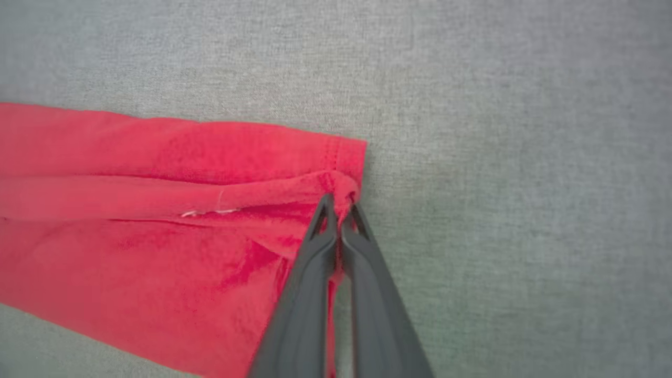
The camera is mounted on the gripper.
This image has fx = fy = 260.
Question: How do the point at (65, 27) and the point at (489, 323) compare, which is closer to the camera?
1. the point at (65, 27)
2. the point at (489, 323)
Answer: 2

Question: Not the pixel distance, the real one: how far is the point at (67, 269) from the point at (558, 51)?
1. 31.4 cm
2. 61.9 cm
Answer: 1

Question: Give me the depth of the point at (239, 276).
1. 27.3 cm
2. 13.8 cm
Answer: 2

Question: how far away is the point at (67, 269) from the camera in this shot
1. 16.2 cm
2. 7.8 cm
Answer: 1

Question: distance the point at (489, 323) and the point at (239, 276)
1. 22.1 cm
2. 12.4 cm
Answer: 2

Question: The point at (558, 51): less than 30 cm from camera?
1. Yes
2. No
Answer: 1

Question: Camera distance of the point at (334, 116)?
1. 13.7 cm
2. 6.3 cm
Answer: 1

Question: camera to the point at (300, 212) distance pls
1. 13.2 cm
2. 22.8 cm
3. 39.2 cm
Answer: 1

